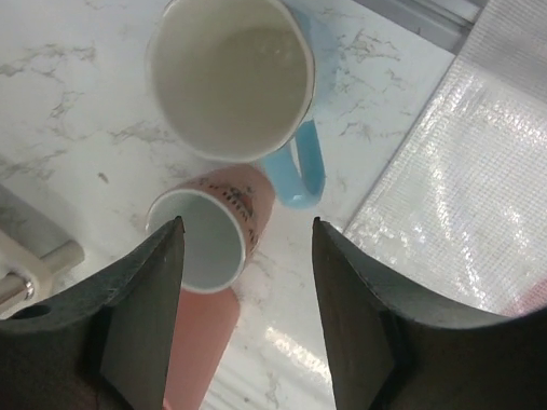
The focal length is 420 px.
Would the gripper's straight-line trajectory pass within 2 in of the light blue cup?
yep
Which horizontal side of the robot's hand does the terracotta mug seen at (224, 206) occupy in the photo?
left
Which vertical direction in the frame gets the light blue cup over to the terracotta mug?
down
